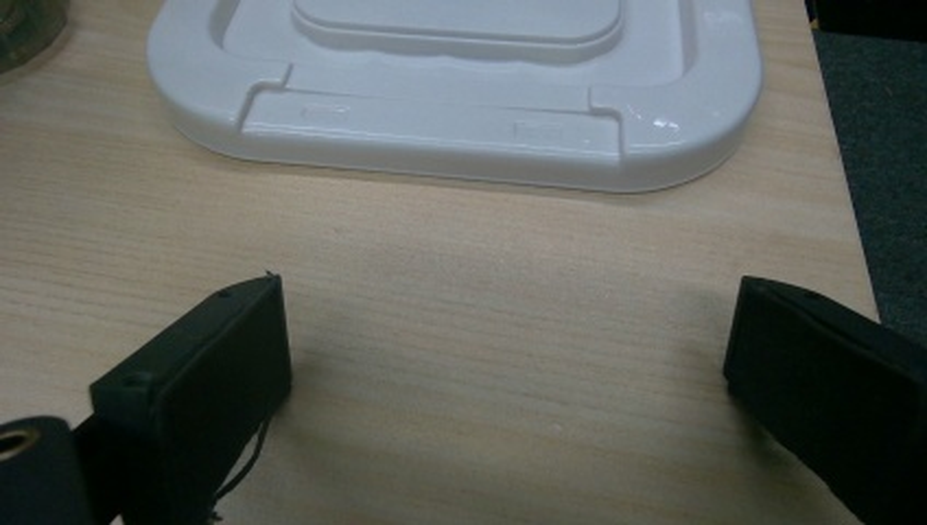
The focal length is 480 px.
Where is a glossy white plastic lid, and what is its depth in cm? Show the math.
Position in the image: (578, 92)
Opposite edges: (162, 96), (755, 96)
Size in pixels = 755 - 162 = 593 px
Actual size ≈ 14.9 cm
Distance = focal length · actual size / size in pixels = 480 · 14.9 / 593 = 12.1 cm
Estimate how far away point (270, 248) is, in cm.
11.4
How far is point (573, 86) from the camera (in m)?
0.12
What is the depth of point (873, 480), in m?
0.06
